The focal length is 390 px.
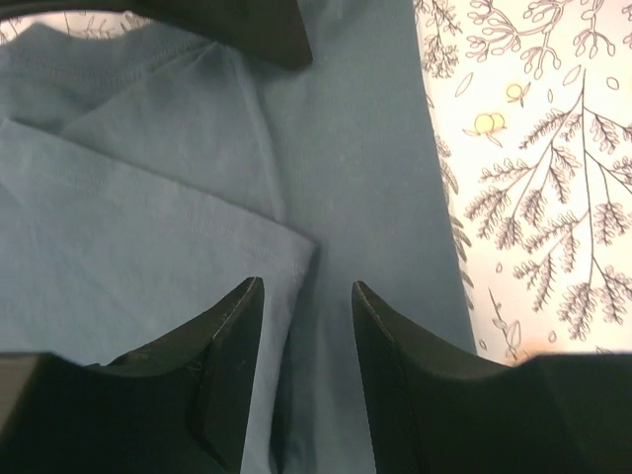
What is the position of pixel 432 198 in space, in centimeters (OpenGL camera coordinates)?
(5.9, 2.0, -18.4)

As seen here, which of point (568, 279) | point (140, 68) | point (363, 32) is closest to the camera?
point (568, 279)

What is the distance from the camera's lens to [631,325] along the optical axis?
6.52 inches

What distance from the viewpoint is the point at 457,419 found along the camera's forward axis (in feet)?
0.166

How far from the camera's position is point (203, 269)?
203 millimetres

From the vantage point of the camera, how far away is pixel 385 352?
0.271 ft

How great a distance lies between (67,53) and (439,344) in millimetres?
261

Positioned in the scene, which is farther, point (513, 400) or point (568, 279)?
point (568, 279)

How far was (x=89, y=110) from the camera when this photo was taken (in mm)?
223

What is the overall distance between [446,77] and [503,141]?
0.041 meters

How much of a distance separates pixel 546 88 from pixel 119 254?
0.232 m

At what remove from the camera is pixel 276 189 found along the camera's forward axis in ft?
0.653

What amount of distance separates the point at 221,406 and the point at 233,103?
0.166 metres

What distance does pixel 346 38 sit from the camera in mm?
198

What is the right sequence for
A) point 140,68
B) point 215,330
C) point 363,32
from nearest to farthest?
point 215,330
point 363,32
point 140,68

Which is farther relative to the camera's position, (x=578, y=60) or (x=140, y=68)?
(x=140, y=68)

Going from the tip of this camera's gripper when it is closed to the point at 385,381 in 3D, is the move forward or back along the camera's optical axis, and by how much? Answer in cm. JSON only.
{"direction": "back", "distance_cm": 6.8}

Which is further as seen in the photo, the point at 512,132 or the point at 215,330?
the point at 512,132

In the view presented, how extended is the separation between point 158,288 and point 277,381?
8.0 centimetres

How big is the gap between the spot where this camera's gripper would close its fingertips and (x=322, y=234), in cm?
4.9

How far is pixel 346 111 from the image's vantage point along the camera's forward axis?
7.69 inches

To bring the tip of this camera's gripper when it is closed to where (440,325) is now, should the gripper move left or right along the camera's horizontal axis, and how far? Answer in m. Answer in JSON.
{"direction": "right", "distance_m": 0.063}

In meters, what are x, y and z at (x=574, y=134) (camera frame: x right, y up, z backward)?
(0.122, 0.048, -0.175)

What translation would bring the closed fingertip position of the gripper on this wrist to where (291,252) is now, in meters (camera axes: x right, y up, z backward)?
(-0.007, 0.012, -0.046)

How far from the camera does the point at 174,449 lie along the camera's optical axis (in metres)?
0.062

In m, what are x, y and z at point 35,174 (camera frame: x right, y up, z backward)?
(-0.162, 0.039, -0.226)
